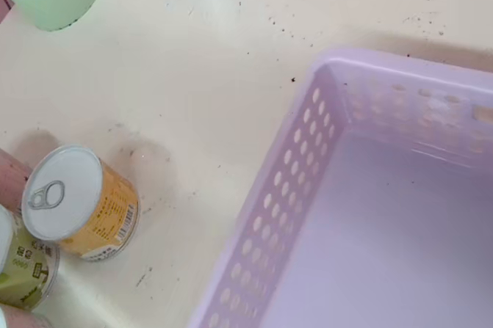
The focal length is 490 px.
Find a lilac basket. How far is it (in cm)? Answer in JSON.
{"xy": [439, 180], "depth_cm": 33.8}
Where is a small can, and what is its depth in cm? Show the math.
Pixel: (81, 202)
Edge pixels: (30, 177), (133, 228)
Apparent size = √((133 - 30)² + (228 - 177)²) = 115 px
Physical size ≈ 9.5 cm
Depth = focal length × physical size / apparent size = 490 × 9.5 / 115 = 40.5 cm
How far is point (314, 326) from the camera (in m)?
0.327
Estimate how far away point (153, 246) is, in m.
0.408
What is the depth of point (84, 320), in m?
0.401
